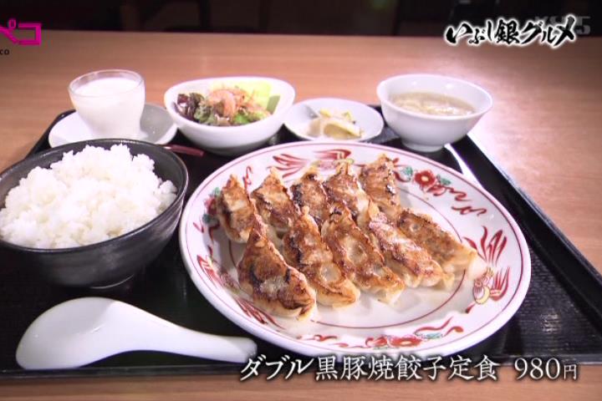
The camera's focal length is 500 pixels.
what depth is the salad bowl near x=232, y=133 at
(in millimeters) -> About 469 millimeters.
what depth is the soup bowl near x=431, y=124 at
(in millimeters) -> About 479 millimeters.
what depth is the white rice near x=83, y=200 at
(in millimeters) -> About 351 millimeters.
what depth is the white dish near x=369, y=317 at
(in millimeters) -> About 347 millimeters.
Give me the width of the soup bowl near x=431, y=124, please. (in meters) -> About 0.11 meters.
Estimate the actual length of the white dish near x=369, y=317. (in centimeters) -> About 25 centimeters.
